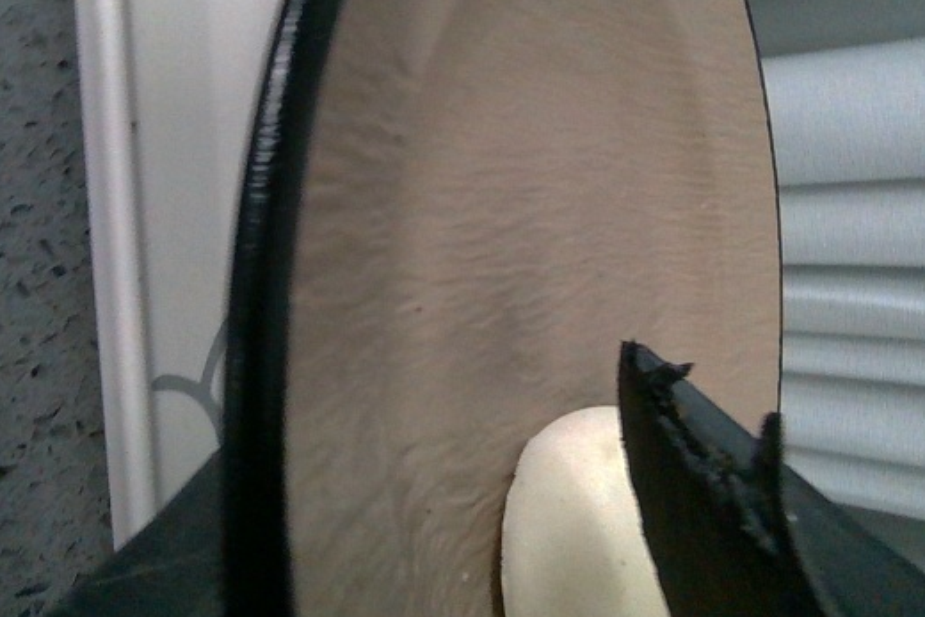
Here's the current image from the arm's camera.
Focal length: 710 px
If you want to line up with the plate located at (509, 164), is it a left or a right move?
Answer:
right
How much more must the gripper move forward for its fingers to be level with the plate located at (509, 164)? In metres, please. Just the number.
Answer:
0.045
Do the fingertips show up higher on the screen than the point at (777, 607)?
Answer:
yes
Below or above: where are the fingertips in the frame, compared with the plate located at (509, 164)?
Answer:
below
